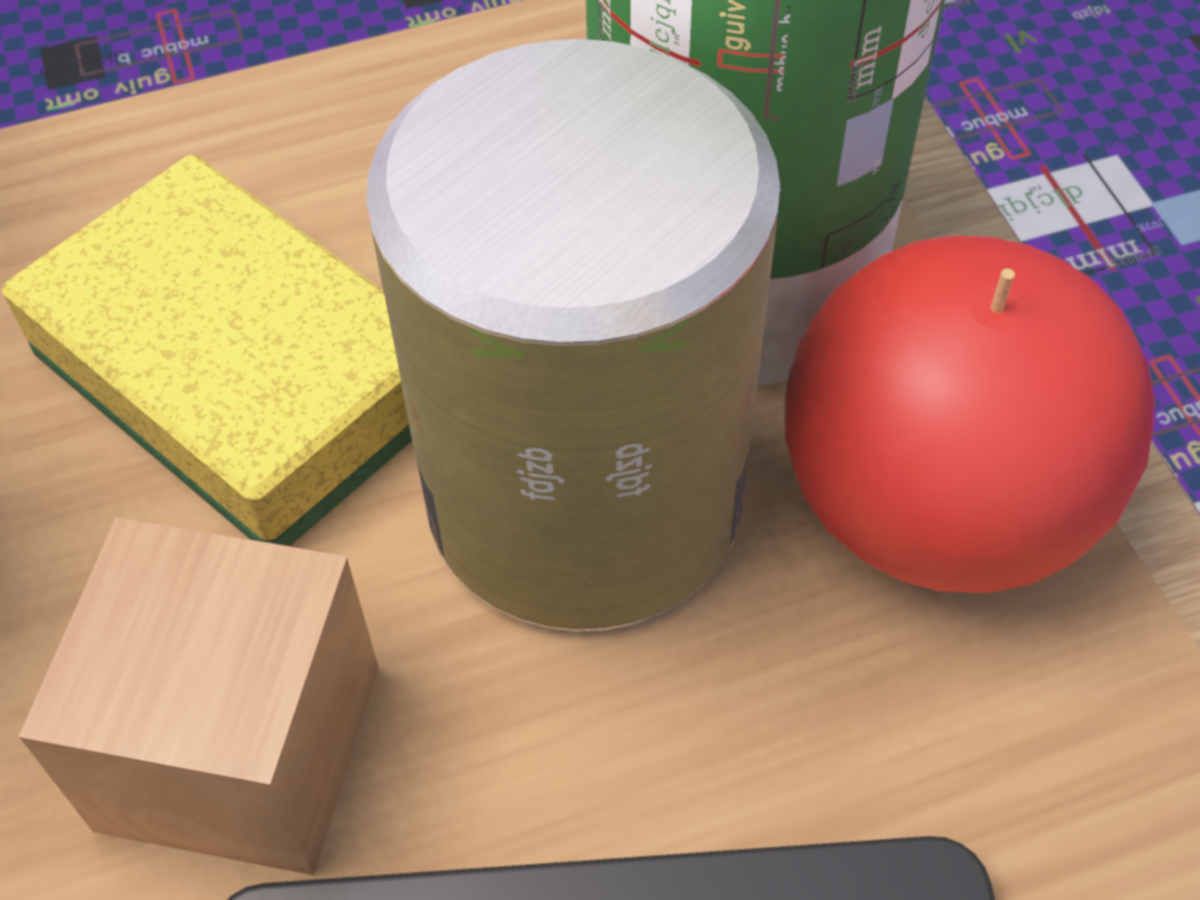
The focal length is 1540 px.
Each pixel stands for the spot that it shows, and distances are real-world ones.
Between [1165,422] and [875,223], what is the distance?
905 mm

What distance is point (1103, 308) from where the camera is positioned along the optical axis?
0.312 m

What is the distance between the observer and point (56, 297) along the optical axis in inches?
14.43

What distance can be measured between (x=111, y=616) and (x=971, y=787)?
0.177 m

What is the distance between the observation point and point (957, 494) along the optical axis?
300 mm

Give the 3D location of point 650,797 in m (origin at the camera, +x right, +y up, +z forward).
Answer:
(0.011, -0.073, 0.322)

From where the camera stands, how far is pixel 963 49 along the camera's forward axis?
1.418 m

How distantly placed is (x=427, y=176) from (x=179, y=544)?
9.0 cm

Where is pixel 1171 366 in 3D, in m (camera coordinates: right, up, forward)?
(0.447, 0.065, 1.208)

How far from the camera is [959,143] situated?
1350 millimetres

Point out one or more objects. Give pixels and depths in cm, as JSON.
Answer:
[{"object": "can", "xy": [578, 322], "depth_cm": 25.5}]

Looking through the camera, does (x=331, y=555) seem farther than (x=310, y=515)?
No

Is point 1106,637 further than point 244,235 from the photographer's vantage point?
No

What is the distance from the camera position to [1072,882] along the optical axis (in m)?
0.311

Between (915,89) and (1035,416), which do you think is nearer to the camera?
(1035,416)

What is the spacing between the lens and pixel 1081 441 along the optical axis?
299 millimetres

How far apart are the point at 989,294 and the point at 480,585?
12.4cm

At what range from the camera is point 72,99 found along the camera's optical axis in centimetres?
139.5
